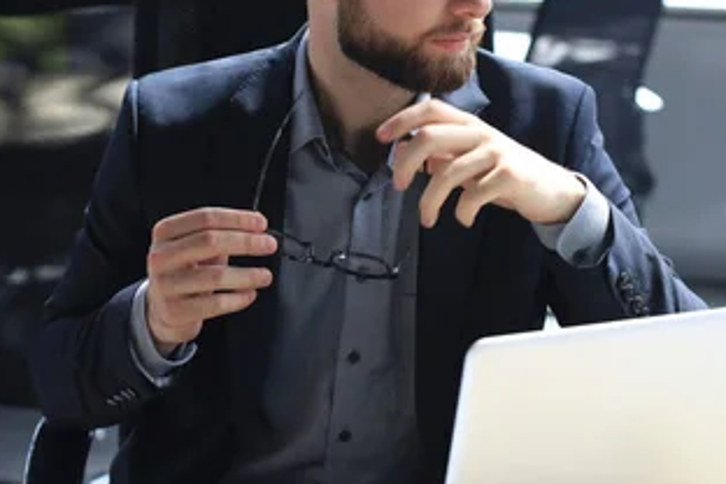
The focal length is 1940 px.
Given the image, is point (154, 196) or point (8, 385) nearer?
point (154, 196)

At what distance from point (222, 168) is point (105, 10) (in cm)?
131

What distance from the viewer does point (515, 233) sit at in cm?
196

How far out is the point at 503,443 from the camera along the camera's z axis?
135 cm

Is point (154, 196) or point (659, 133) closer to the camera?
point (154, 196)

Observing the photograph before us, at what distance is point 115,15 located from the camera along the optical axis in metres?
3.24

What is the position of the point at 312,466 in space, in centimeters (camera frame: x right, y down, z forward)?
(-5, 23, 197)

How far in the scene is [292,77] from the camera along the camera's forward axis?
2.04 m

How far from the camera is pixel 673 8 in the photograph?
18.8 ft

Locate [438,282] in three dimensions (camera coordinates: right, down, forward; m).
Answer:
(0.08, 0.04, 1.94)

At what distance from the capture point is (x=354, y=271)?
1954mm

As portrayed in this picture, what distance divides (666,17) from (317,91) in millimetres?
3873

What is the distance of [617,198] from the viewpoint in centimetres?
201

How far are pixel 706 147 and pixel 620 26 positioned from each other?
1.23m

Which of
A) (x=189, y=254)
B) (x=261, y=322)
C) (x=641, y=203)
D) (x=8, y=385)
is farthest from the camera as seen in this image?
(x=641, y=203)

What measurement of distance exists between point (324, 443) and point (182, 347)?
20cm

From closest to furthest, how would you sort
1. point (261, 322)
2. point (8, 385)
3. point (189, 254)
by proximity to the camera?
point (189, 254) < point (261, 322) < point (8, 385)

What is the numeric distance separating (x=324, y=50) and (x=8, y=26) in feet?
4.29

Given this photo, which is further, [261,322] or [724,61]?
[724,61]

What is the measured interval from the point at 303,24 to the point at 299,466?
580 millimetres

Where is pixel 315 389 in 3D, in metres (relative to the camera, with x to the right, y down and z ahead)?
(-0.05, 0.15, 1.96)

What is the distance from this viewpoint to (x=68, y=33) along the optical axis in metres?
3.23

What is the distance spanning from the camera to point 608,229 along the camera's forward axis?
1.82 m
